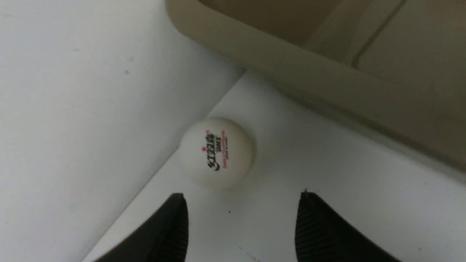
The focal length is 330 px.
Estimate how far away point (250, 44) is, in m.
0.118
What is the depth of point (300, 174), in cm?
17.9
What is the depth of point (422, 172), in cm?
16.2
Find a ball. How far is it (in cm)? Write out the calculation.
Position in the image: (216, 151)
Edge pixels: (192, 125), (239, 180)
Apparent size = √((239 - 192)² + (180 - 125)²) = 72 px
True size ≈ 3.9 cm
Depth = focal length · true size / apparent size = 330 · 3.9 / 72 = 17.9 cm
